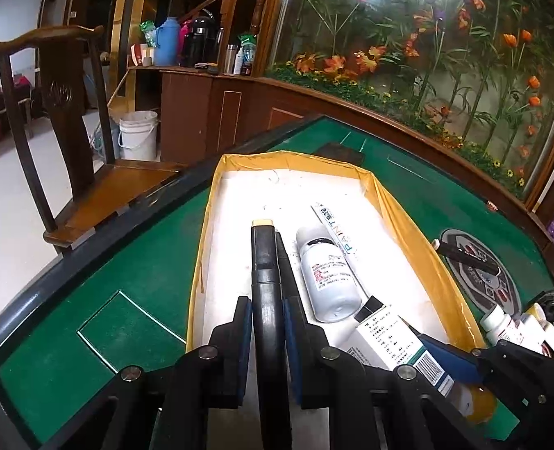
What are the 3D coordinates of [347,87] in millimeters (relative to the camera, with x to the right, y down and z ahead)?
(379, -735, 1166)

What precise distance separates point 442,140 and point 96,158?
232.5cm

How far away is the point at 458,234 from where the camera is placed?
338mm

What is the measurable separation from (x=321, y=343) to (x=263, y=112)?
57.17 inches

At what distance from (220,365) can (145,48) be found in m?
1.98

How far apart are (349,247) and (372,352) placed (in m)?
0.12

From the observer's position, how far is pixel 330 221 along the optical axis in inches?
9.84

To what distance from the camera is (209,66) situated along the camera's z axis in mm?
1209

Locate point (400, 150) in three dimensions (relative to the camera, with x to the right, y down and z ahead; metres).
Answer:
(0.337, -0.206, 0.611)

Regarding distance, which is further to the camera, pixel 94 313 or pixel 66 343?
pixel 94 313

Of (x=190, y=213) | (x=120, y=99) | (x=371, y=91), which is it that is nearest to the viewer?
(x=190, y=213)

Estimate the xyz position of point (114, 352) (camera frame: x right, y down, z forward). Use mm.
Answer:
(-100, 77, 116)

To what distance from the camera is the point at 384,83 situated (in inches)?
42.98

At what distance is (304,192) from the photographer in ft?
0.90

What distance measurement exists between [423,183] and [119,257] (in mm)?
537

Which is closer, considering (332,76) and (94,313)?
(94,313)

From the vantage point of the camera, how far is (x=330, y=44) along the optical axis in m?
1.08

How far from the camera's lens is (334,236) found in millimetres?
233

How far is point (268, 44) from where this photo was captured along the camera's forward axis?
115.3cm

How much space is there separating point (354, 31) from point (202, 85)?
88.7cm

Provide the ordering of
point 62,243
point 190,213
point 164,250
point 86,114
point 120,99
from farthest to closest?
point 86,114 > point 120,99 > point 62,243 > point 190,213 > point 164,250

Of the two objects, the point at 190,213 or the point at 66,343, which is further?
the point at 190,213

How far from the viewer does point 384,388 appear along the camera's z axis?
65 mm
